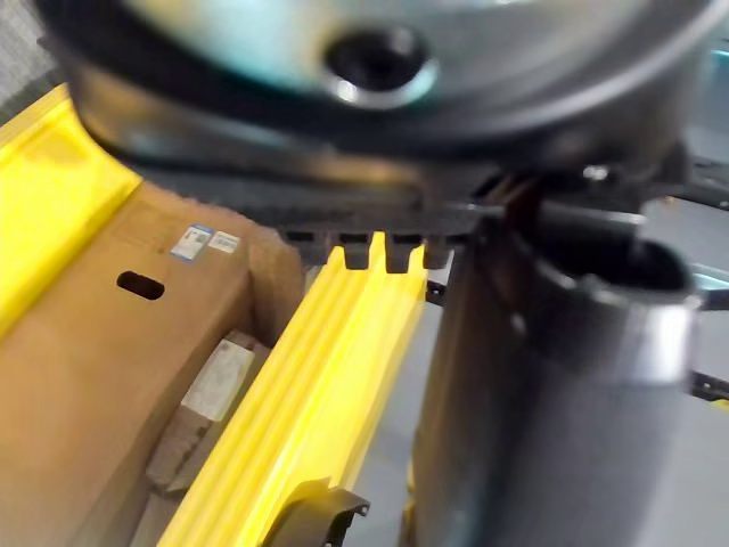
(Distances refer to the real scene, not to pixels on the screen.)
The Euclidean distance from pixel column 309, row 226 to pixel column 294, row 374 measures 19 centimeters.
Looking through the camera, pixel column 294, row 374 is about 25 centimeters away.
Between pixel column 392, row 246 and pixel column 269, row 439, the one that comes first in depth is pixel column 392, row 246.
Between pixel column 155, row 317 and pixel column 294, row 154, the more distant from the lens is pixel column 155, row 317.
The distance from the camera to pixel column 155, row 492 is 41 centimeters.
